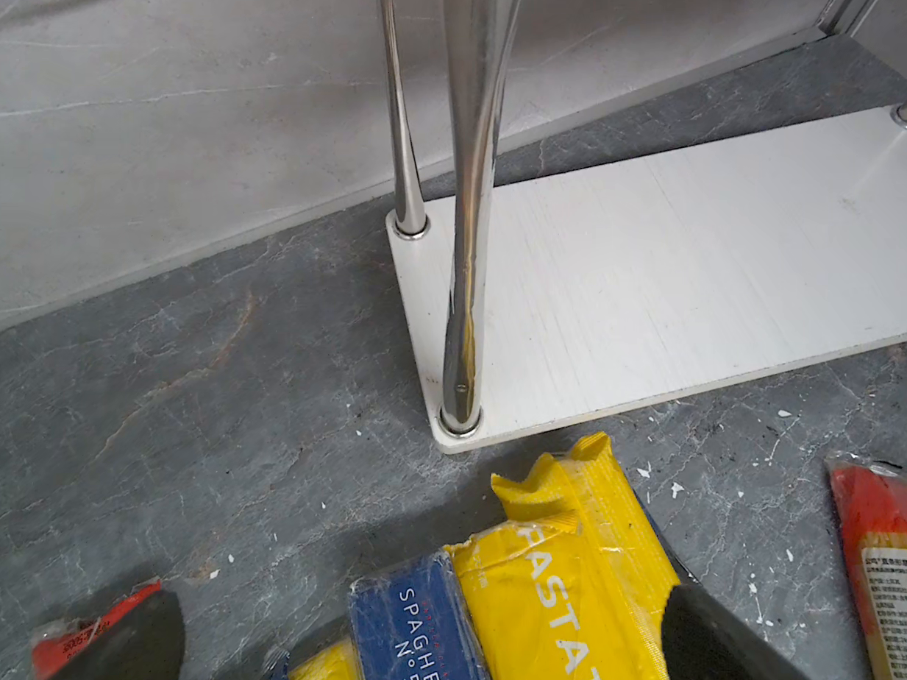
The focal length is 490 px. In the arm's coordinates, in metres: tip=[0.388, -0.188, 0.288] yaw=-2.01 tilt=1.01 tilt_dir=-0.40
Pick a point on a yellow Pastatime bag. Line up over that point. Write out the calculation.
Yellow Pastatime bag: at (567, 647)
Going straight down, the gripper lands at: (443, 646)
Error right in the picture ~ 0.067 m
Error up in the picture ~ -0.002 m
Picture right, in the arm's axes = (cos(yaw), sin(yaw)) = (cos(-2.01), sin(-2.01)) = (-0.425, -0.905)
Picture up, in the arm's axes = (-sin(yaw), cos(yaw)) = (0.905, -0.425)
Move = error right * picture right + error up * picture up = 0.067 * (-0.425, -0.905) + (-0.002) * (0.905, -0.425) = (-0.030, -0.060) m
New position = tip + move = (0.388, -0.188) + (-0.030, -0.060) = (0.358, -0.248) m
Distance to move = sqrt((-0.030)**2 + (-0.060)**2) = 0.067 m
Lined up before the move (within 0.02 m)? 0.067 >= 0.02, so no
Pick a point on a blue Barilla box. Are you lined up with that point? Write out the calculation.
Blue Barilla box: at (429, 676)
Going straight down, the gripper lands at: (443, 646)
Error right in the picture ~ -0.008 m
Error up in the picture ~ -0.014 m
Picture right, in the arm's axes = (cos(yaw), sin(yaw)) = (cos(-2.01), sin(-2.01)) = (-0.425, -0.905)
Picture up, in the arm's axes = (-sin(yaw), cos(yaw)) = (0.905, -0.425)
Move = error right * picture right + error up * picture up = -0.008 * (-0.425, -0.905) + (-0.014) * (0.905, -0.425) = (-0.009, 0.013) m
New position = tip + move = (0.388, -0.188) + (-0.009, 0.013) = (0.379, -0.175) m
Distance to move = sqrt((-0.009)**2 + 0.013**2) = 0.016 m
Lined up (within 0.02 m)? 0.016 < 0.02, so yes
